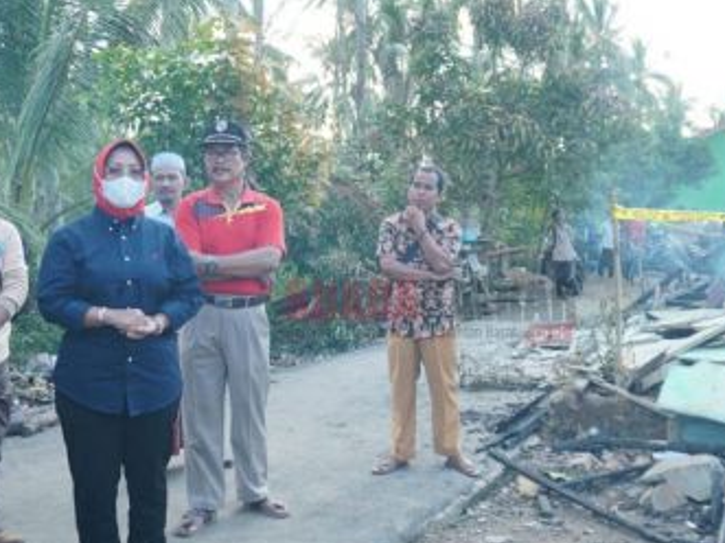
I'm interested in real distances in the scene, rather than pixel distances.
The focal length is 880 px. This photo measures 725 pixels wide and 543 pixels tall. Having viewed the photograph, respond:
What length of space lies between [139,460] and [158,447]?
94 millimetres

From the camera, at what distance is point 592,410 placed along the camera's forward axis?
6566 mm

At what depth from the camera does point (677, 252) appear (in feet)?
57.0

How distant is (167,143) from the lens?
8.67 m

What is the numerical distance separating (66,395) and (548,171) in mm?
12567

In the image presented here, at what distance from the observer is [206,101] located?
28.5 ft

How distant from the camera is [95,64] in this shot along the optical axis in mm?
9071

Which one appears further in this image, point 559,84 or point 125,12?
point 559,84

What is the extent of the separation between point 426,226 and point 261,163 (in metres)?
4.28

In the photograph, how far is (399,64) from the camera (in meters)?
23.5

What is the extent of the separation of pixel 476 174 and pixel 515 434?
9.22 m

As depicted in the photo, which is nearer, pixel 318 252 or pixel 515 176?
pixel 318 252

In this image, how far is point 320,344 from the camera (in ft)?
35.1

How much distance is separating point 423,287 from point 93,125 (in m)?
5.37

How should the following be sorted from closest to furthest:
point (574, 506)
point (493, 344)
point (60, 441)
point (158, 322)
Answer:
point (158, 322), point (574, 506), point (60, 441), point (493, 344)

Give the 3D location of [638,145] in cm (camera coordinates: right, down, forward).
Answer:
(861, -392, 2690)

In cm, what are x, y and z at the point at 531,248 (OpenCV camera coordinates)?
(339, -46, 1739)

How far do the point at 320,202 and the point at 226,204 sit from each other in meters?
5.74

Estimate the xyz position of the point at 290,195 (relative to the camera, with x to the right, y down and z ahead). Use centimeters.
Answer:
(-78, -82, 968)

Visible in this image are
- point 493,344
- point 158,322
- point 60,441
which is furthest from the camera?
point 493,344

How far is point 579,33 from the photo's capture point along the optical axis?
923 inches

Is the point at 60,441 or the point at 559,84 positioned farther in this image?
the point at 559,84

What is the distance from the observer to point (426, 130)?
14.9 m
